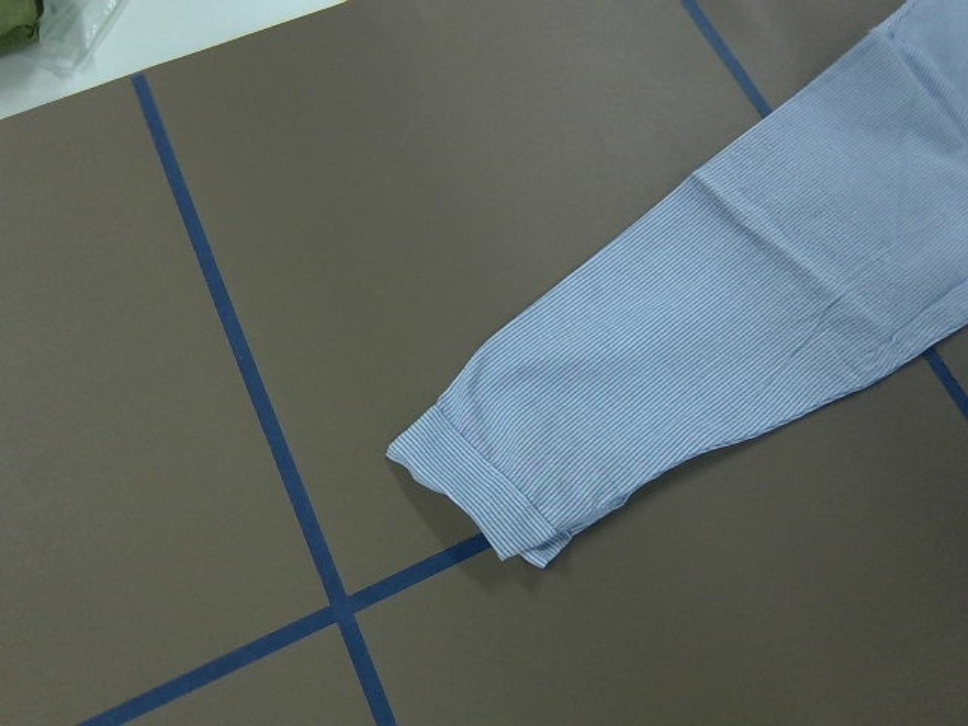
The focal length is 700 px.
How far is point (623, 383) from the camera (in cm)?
43.7
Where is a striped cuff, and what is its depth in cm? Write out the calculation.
Pixel: (431, 446)
Endpoints: (409, 428), (546, 562)
Span in pixels = sqrt((546 - 409)**2 + (562 - 428)**2) = 192 px
Real span ~ 11.1 cm
Distance = focal length * real span / span in pixels = 700 * 11.1 / 192 = 40.5 cm
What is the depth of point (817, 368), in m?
0.447
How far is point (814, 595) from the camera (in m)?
0.404
